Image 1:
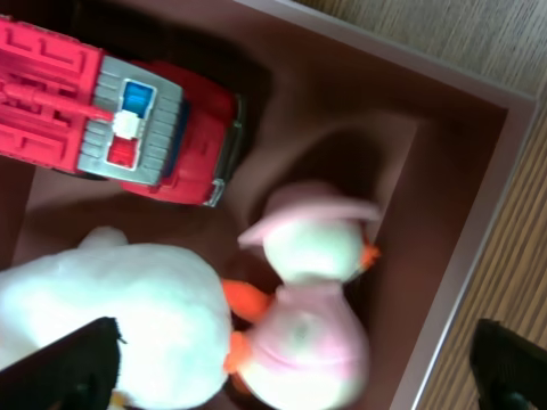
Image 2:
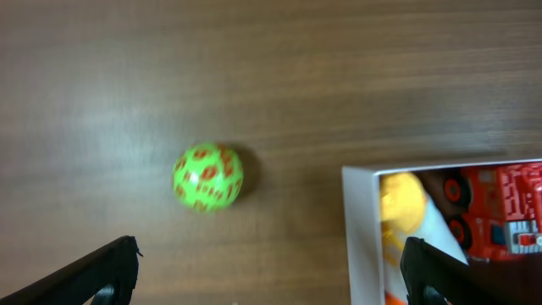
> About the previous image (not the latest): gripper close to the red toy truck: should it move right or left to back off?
right
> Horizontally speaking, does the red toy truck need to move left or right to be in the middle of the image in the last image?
left
